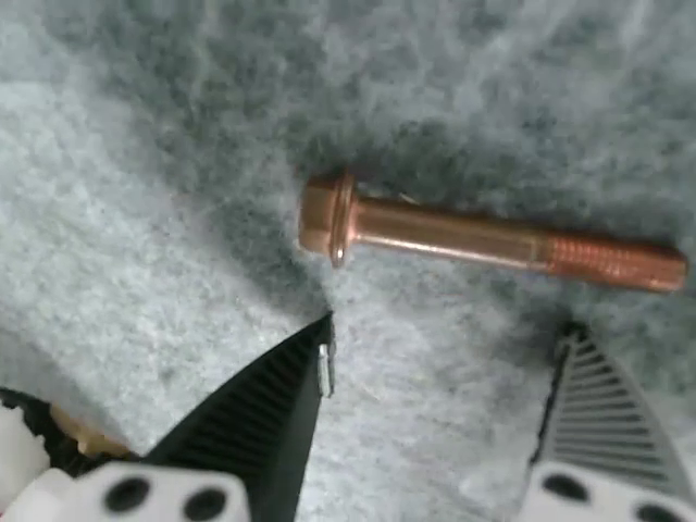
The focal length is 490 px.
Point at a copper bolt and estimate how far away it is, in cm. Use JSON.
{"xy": [489, 243], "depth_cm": 9.7}
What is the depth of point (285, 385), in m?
0.106
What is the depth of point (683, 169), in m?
0.086
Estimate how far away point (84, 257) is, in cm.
12.8
